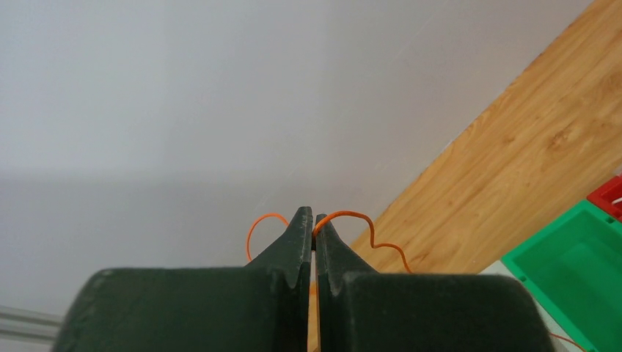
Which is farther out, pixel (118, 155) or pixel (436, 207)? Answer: Pixel (436, 207) is deeper.
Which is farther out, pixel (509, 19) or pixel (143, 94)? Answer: Pixel (509, 19) is deeper.
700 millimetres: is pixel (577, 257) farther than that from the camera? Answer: no
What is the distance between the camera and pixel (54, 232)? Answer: 450 millimetres or so.
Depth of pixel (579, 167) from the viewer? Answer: Its depth is about 462 millimetres.
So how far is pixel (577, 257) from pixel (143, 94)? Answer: ~601 millimetres
